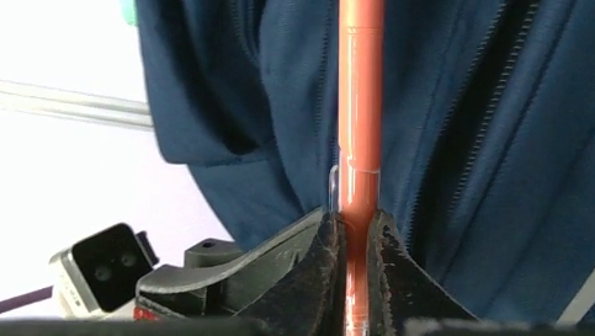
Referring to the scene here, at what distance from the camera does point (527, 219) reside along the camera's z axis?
157mm

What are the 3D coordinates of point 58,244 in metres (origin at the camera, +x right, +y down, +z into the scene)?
(-0.305, 0.098, 0.728)

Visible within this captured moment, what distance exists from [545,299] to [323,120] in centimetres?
9.7

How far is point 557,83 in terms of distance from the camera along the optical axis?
13.4 centimetres

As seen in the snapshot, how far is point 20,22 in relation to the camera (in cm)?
69.9

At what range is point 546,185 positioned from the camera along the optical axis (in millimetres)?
151

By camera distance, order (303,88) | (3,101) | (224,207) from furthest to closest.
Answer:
(3,101) → (224,207) → (303,88)

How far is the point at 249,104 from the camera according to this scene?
22.0 cm

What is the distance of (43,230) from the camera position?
0.734 meters

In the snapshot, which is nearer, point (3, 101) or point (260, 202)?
point (260, 202)

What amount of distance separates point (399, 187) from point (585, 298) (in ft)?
0.233

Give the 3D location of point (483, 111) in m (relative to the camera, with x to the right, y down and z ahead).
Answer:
(0.054, -0.017, 0.150)

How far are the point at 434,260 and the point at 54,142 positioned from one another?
73.1cm

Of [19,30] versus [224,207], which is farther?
[19,30]

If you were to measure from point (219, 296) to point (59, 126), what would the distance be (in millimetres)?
629

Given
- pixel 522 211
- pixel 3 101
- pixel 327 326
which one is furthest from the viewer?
pixel 3 101

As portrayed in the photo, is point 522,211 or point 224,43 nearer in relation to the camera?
point 522,211

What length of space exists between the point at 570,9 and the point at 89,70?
2.416ft

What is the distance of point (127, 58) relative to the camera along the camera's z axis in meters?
0.736

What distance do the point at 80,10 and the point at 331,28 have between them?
22.94 inches

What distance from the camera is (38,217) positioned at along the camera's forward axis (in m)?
0.741

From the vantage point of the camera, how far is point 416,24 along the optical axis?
162mm

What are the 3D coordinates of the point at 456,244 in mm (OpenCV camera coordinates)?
(51, 24, 165)
